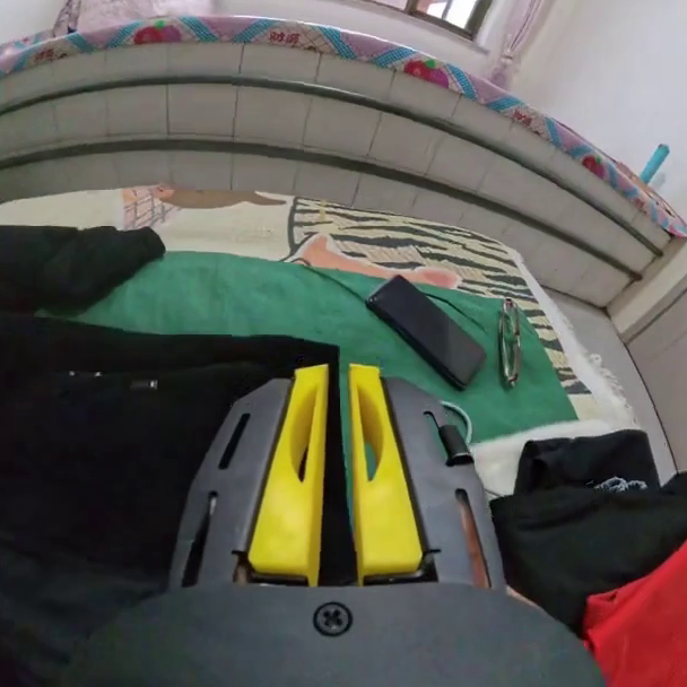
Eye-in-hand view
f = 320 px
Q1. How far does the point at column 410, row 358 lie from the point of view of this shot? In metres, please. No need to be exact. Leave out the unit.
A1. 0.45

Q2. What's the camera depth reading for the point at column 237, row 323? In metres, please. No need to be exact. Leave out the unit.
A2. 0.40

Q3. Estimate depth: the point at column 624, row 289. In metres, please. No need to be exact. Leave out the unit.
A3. 1.69

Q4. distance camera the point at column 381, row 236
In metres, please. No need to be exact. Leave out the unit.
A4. 0.64

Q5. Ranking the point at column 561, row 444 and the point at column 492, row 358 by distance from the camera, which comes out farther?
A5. point at column 492, row 358

